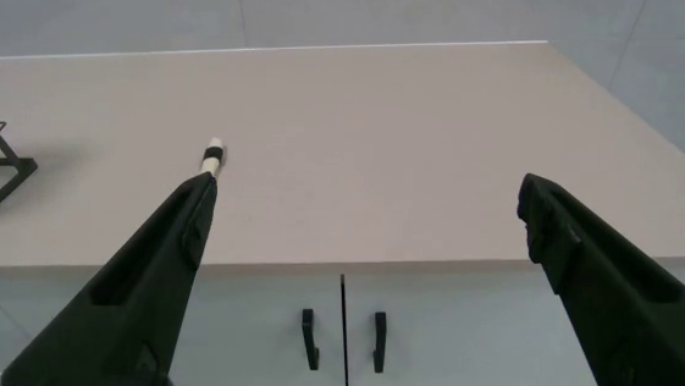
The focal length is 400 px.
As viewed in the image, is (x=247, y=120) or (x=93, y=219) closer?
(x=93, y=219)

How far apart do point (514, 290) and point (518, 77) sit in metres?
0.416

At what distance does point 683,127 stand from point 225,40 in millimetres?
1159

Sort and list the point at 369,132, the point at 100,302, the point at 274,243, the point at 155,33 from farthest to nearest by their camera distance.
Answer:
the point at 155,33
the point at 369,132
the point at 274,243
the point at 100,302

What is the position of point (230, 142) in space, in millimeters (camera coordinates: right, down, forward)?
(-145, -65, 509)

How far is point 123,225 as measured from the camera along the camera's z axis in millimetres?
397

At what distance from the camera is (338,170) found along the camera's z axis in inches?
18.07

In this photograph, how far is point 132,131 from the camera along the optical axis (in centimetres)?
53.7

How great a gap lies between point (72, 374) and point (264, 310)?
37.5 cm

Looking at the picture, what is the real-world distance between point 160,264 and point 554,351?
516 mm

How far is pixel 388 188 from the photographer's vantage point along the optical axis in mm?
435

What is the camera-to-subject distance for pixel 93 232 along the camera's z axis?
392 millimetres

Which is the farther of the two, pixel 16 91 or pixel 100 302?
pixel 16 91

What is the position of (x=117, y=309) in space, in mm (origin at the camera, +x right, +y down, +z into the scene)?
(-41, 22, 73)

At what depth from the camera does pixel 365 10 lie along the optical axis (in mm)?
803

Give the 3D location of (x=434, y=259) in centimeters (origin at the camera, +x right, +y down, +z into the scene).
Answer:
(8.5, 6.2, 37.2)

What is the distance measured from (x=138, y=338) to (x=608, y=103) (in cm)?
69.7

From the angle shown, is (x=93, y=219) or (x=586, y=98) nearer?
(x=93, y=219)

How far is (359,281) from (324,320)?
0.258 ft

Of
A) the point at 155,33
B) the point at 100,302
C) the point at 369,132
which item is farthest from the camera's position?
the point at 155,33

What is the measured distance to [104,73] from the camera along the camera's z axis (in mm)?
702

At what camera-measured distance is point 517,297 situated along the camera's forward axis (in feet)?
1.342

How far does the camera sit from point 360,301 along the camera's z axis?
41.5 centimetres
